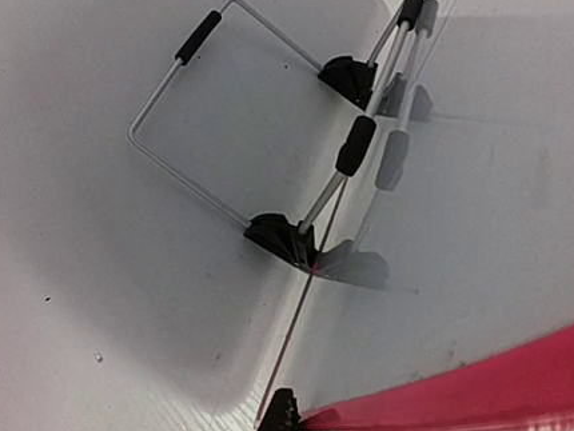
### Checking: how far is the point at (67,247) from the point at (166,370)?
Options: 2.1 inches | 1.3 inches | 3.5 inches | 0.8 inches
3.5 inches

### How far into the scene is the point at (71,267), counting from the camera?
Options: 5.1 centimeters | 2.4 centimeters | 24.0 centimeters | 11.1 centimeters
24.0 centimeters

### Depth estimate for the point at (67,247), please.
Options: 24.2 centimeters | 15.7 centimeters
24.2 centimeters

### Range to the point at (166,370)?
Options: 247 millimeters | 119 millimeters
247 millimeters

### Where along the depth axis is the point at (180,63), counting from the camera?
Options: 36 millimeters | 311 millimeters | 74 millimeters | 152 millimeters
311 millimeters

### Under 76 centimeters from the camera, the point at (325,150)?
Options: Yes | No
Yes

